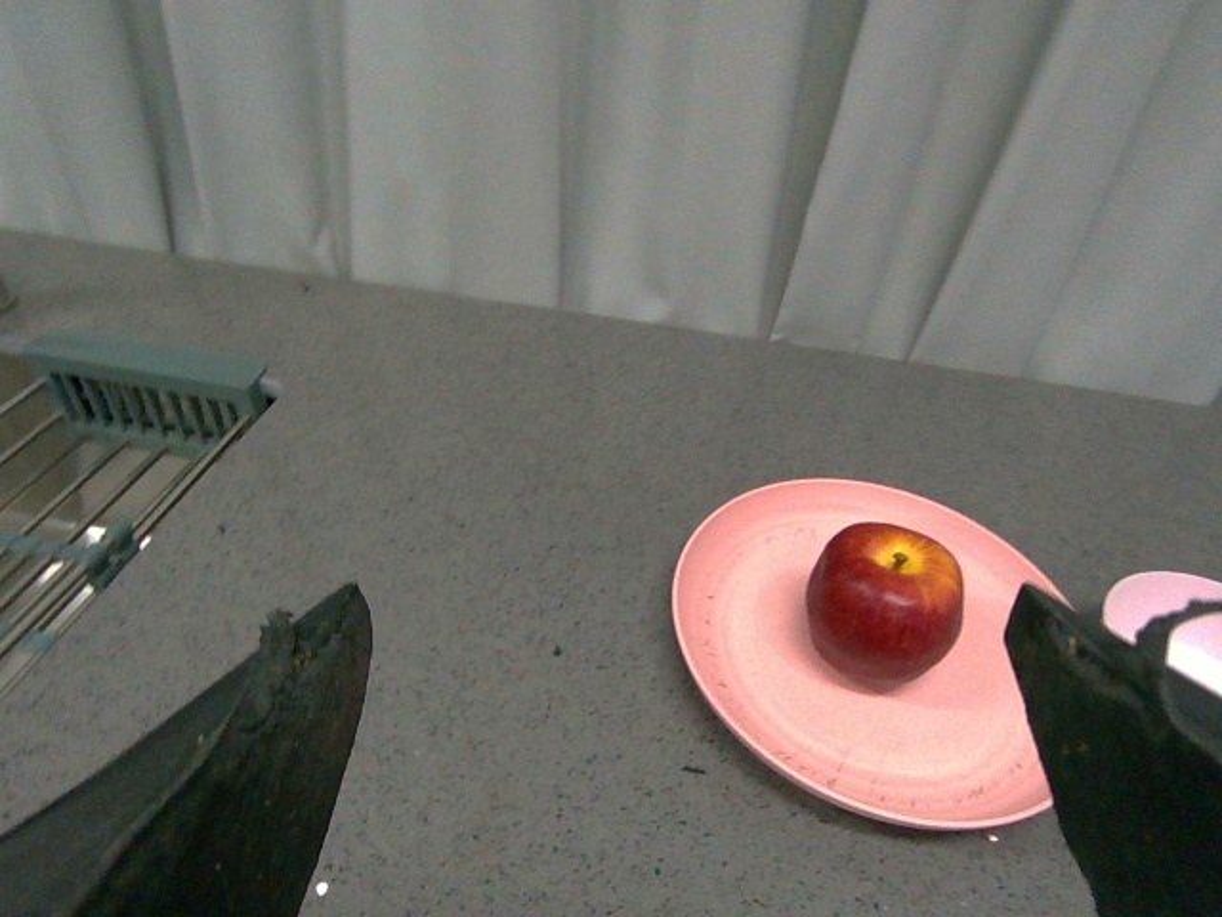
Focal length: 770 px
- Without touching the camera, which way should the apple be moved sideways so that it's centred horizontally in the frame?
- Left.
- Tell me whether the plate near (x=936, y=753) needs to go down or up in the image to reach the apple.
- Up.
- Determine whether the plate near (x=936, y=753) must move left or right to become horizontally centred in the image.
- Left.
